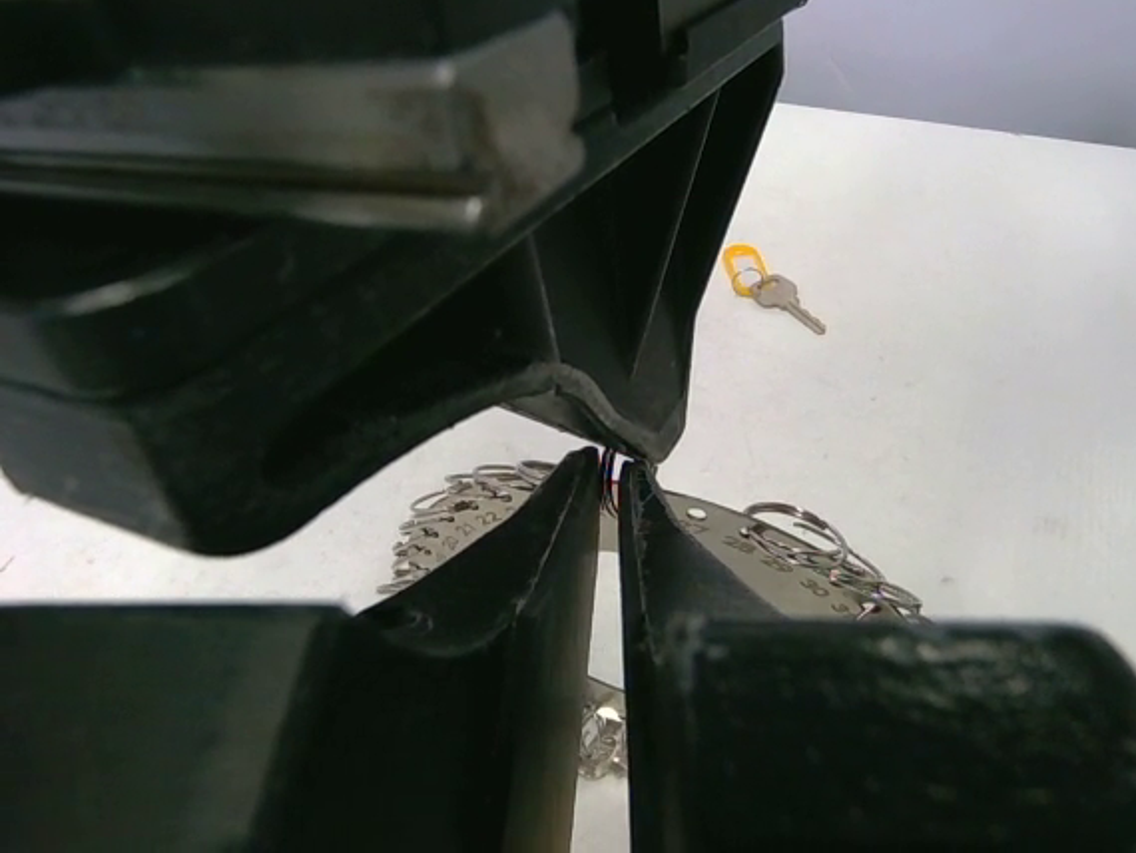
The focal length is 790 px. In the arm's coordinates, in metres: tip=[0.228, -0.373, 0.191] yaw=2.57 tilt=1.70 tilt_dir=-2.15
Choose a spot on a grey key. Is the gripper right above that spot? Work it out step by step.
Grey key: at (772, 293)
Spot straight below the gripper: (664, 801)
Gap right in the image ≈ 0.065 m
Gap up in the image ≈ 0.267 m
Image right, in the arm's axes = (cos(yaw), sin(yaw)) = (cos(2.57), sin(2.57)) = (-0.841, 0.541)
Image up, in the arm's axes = (-sin(yaw), cos(yaw)) = (-0.541, -0.841)
Move = gap right × image right + gap up × image up = 0.065 × (-0.841, 0.541) + 0.267 × (-0.541, -0.841) = (-0.199, -0.189) m
Target = tip + move = (0.228, -0.373) + (-0.199, -0.189) = (0.029, -0.562) m
Length of the move = √((-0.199)² + (-0.189)²) = 0.274 m
Lined up (within 0.02 m)? 0.274 ≥ 0.02, so no
